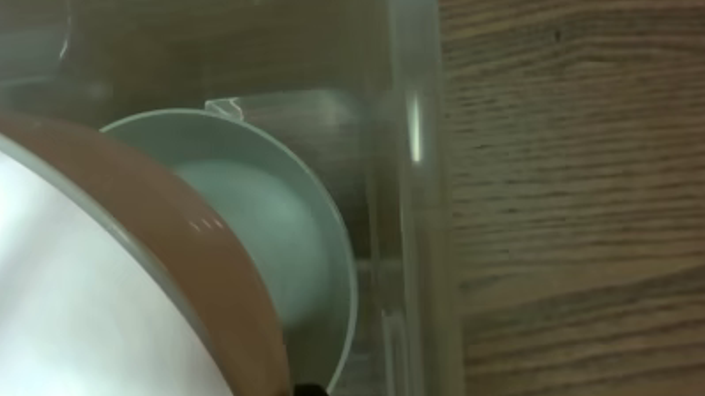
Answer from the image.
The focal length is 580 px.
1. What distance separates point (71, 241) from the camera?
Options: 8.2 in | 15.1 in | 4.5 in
4.5 in
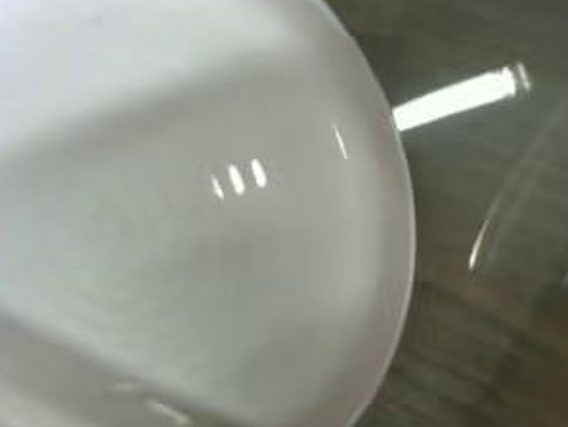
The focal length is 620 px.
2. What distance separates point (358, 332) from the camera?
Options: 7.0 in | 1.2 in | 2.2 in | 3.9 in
7.0 in
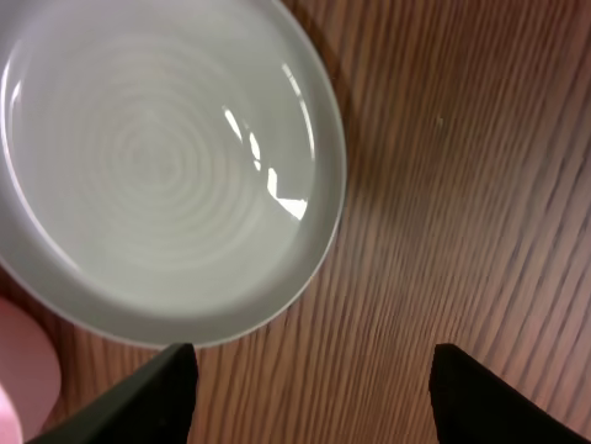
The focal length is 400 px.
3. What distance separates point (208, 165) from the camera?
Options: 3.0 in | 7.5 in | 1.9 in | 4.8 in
7.5 in
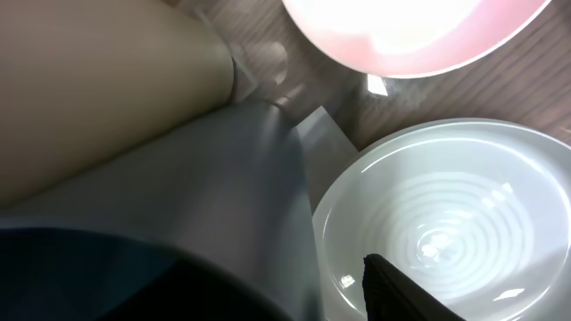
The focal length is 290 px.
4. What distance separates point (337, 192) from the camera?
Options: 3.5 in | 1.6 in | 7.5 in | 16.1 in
7.5 in
